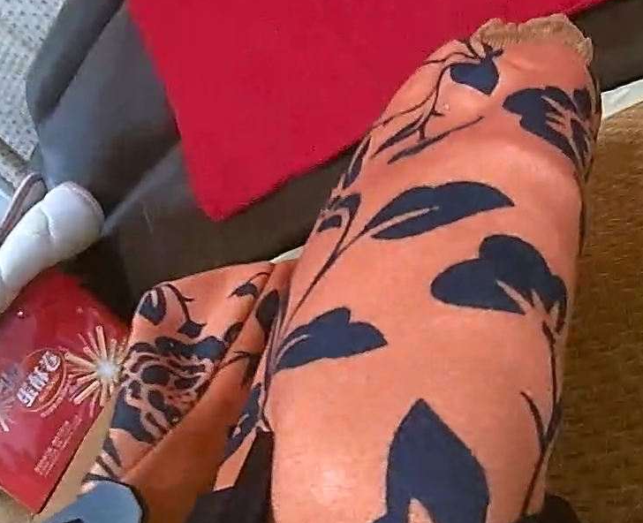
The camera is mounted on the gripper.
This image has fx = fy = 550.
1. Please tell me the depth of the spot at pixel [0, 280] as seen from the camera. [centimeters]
60.6 cm
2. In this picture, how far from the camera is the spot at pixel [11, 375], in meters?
0.626 m
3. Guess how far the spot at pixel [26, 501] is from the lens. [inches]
24.3 in
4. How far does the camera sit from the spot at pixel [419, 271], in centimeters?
10.5 cm
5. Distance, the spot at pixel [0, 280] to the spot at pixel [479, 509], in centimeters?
68.4 cm
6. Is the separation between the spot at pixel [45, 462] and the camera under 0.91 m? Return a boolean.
true
